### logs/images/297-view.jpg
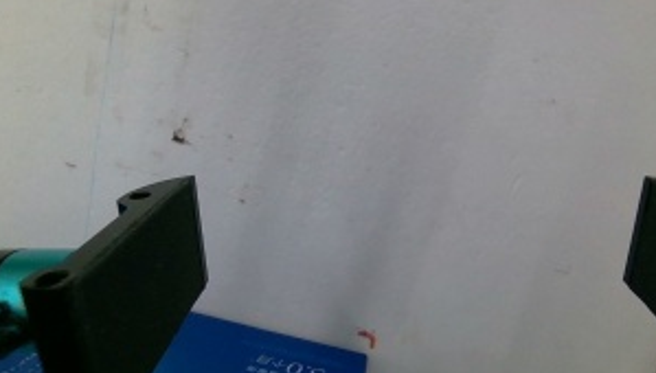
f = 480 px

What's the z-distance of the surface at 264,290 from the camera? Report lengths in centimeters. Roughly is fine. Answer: About 24 centimeters.
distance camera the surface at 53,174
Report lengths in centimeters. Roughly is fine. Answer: About 25 centimeters.
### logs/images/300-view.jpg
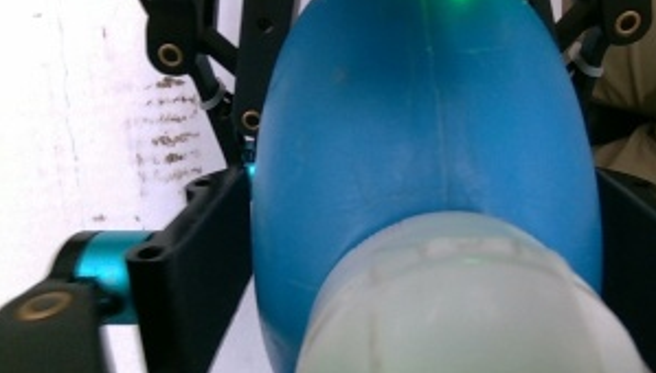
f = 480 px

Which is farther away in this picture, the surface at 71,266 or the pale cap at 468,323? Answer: The surface at 71,266.
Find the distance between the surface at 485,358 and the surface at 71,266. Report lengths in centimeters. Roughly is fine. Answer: About 7 centimeters.
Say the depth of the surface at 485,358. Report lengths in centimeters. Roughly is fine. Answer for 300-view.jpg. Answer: About 5 centimeters.
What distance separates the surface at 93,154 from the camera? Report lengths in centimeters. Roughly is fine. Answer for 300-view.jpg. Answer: About 31 centimeters.
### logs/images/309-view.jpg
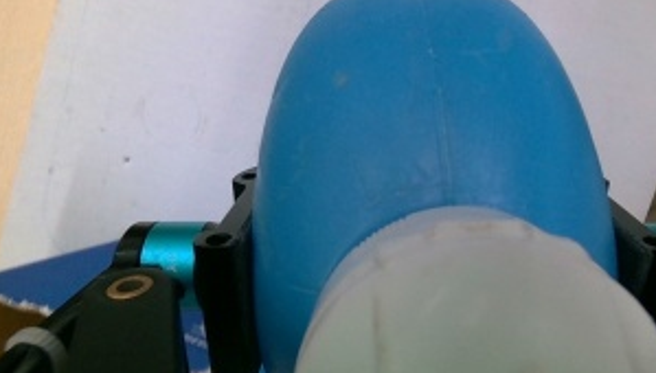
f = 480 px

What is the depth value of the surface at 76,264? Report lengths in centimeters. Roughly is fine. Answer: About 33 centimeters.
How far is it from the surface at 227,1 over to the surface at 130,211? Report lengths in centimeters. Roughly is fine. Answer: About 19 centimeters.
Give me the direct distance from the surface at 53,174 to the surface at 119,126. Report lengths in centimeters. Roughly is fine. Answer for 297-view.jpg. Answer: About 4 centimeters.
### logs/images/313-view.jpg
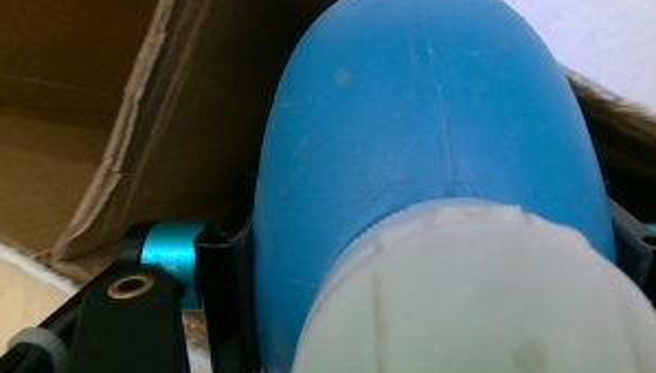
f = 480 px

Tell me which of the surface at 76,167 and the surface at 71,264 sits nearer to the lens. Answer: The surface at 71,264.
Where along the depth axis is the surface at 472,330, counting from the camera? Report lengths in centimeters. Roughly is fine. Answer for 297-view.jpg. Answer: About 23 centimeters.
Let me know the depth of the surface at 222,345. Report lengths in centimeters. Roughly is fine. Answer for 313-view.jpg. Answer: About 9 centimeters.
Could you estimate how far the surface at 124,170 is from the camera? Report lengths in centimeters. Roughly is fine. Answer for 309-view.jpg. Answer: About 42 centimeters.
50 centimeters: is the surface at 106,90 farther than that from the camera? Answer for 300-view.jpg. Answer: Nope.
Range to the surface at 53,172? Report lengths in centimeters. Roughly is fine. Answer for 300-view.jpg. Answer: About 31 centimeters.
